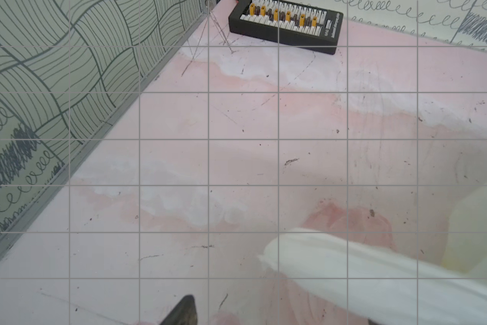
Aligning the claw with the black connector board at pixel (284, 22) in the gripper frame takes 0.3 cm to the right and 8.8 cm up.
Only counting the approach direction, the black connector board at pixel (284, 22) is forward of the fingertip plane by 31.2 cm.
